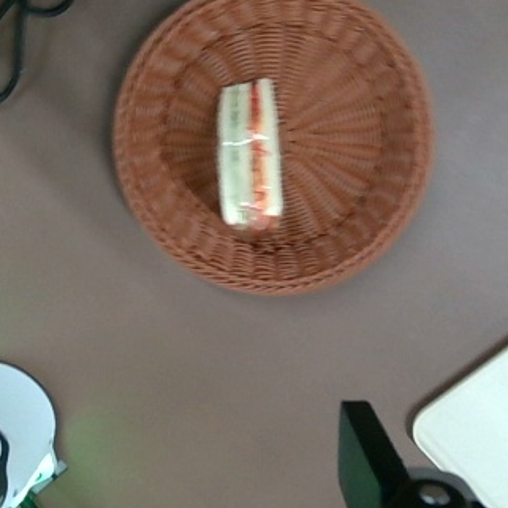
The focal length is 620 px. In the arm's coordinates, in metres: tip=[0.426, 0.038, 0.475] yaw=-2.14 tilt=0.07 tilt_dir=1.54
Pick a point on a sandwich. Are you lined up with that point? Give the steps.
Sandwich: at (250, 152)
Spot straight below the gripper: (250, 181)
Gap right in the image ≈ -0.001 m
Gap up in the image ≈ 0.022 m
Image right, in the arm's axes = (cos(yaw), sin(yaw)) = (cos(-2.14), sin(-2.14)) = (-0.539, -0.842)
Image up, in the arm's axes = (-sin(yaw), cos(yaw)) = (0.842, -0.539)
Move = gap right × image right + gap up × image up = -0.001 × (-0.539, -0.842) + 0.022 × (0.842, -0.539) = (0.019, -0.011) m
Target = tip + move = (0.426, 0.038) + (0.019, -0.011) = (0.445, 0.027) m
Length of the move = √(0.019² + (-0.011)²) = 0.022 m
Lined up (within 0.02 m)? 0.022 ≥ 0.02, so no
